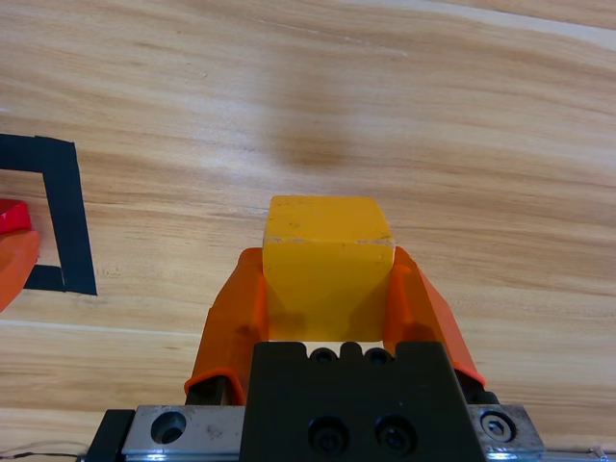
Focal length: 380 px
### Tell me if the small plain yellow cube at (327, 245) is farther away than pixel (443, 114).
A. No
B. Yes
A

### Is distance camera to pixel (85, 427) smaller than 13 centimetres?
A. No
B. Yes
A

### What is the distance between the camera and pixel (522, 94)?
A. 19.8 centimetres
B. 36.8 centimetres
A

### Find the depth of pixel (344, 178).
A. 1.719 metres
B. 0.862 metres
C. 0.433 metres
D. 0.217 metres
D

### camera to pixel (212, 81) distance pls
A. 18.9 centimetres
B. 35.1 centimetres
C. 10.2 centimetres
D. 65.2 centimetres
A

